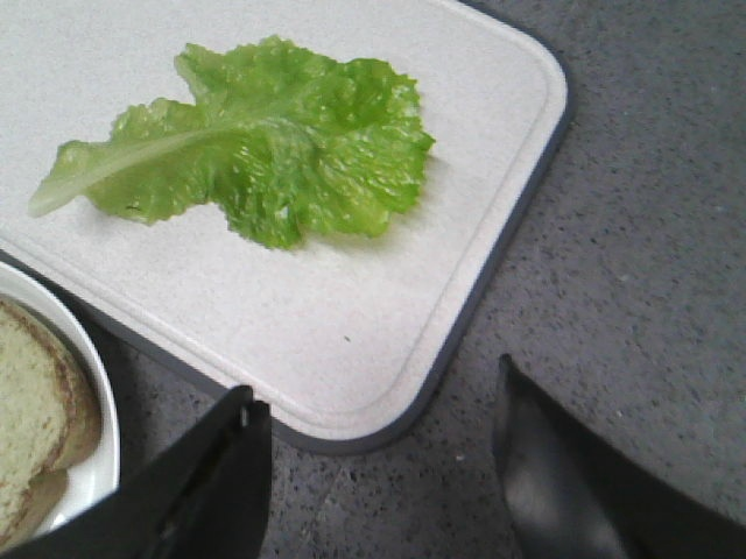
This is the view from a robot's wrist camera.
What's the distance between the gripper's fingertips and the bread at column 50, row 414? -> 5.8 in
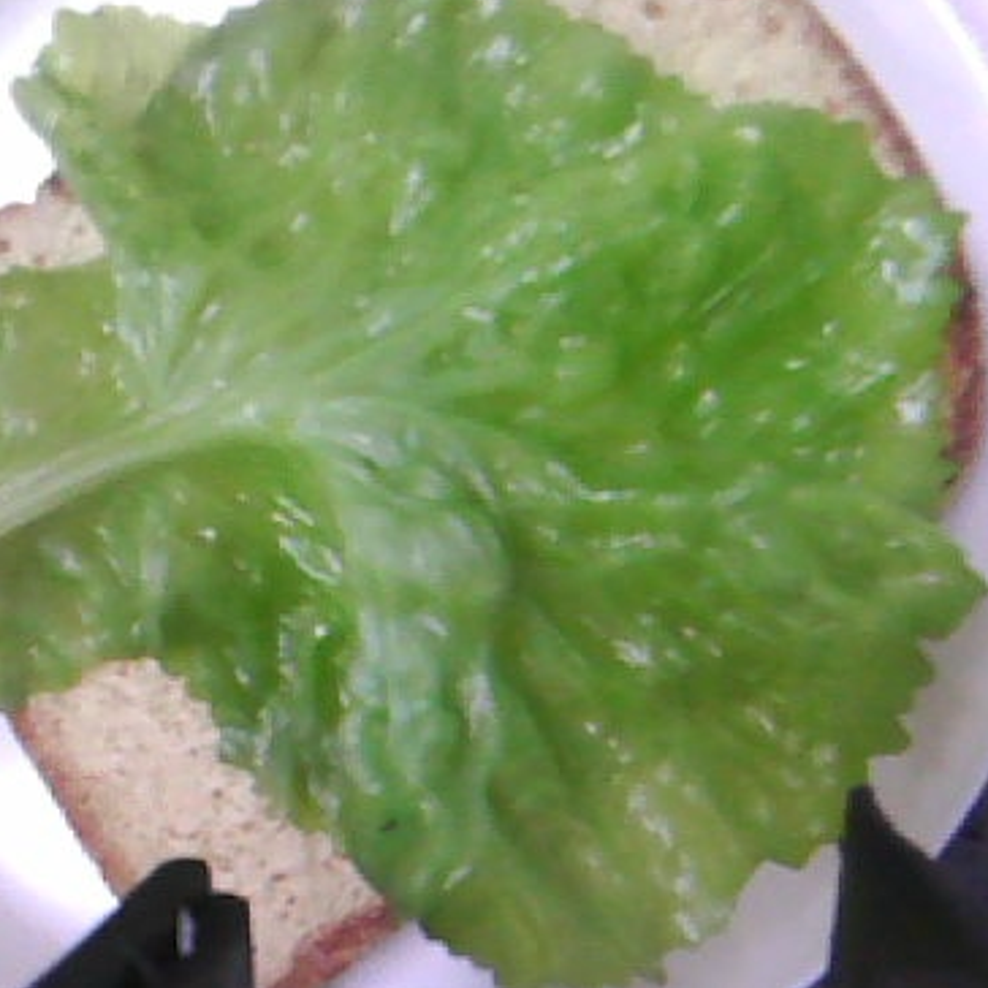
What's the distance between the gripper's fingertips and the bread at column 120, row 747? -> 3.2 in
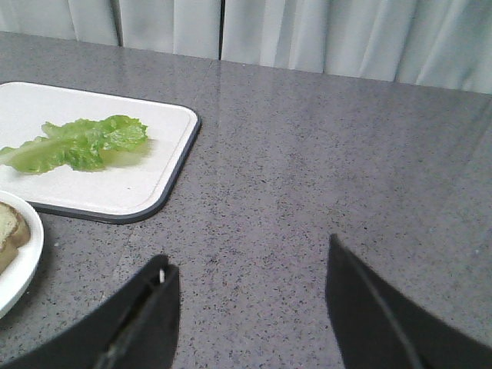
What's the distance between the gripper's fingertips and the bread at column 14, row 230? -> 11.8 in
